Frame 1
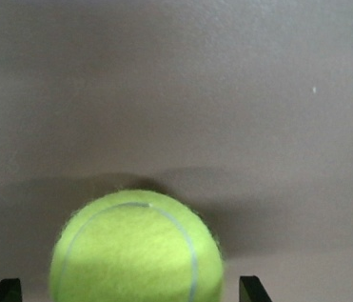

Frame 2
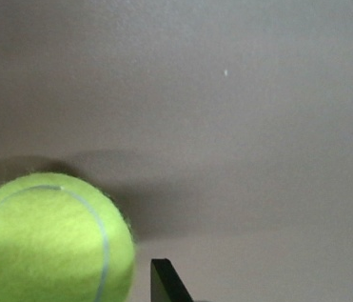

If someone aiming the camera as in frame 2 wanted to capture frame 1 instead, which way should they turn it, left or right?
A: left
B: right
A
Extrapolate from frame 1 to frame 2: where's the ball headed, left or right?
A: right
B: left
B
